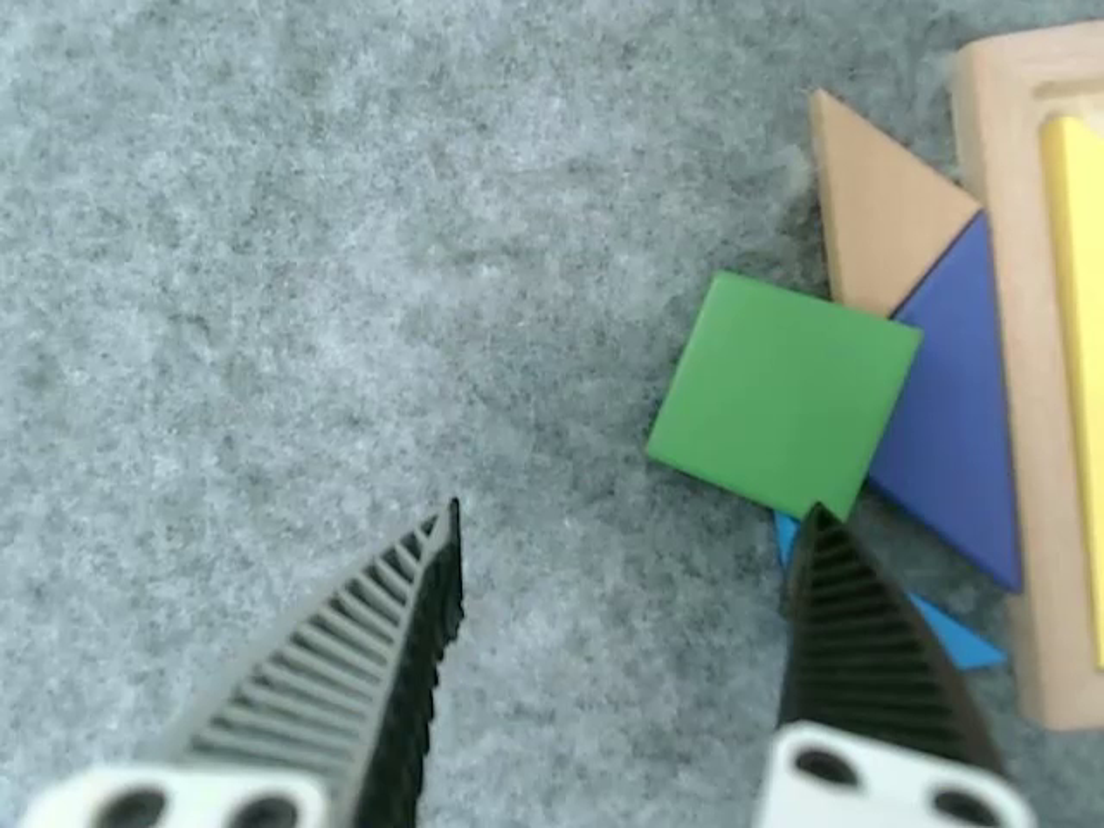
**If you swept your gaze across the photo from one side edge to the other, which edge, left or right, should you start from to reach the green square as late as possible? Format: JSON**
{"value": "left"}

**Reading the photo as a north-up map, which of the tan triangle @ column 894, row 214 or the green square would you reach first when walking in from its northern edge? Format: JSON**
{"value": "the tan triangle"}

